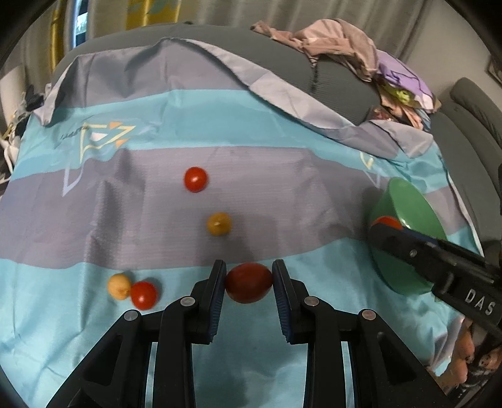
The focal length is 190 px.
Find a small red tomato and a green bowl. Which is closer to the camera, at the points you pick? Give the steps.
Small red tomato: at (195, 179), depth ~ 22.6 cm
Green bowl: at (408, 201), depth ~ 27.9 cm
Depths: 22.6 < 27.9
Closer: small red tomato
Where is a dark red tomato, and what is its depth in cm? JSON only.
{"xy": [248, 282], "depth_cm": 10.5}
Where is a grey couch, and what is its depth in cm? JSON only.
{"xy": [282, 56], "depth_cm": 37.4}
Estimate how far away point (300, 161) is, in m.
0.280
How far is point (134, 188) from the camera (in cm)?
21.1
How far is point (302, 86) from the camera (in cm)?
43.1
